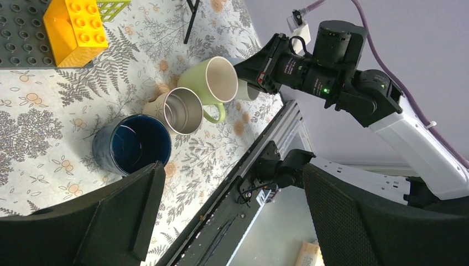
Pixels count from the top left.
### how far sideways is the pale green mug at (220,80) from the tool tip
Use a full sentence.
Centering the tool tip on the pale green mug at (220,80) calls for a sideways translation of 0.028m left.

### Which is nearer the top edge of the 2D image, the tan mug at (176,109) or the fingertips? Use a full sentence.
The tan mug at (176,109) is closer to the top edge than the fingertips.

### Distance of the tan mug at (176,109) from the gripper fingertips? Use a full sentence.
Measured from the fingertips, the tan mug at (176,109) is 0.319m away.

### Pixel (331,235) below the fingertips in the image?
Yes.

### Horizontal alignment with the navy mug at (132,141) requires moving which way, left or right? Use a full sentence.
To bring the tool in line with the navy mug at (132,141), nudge it left.

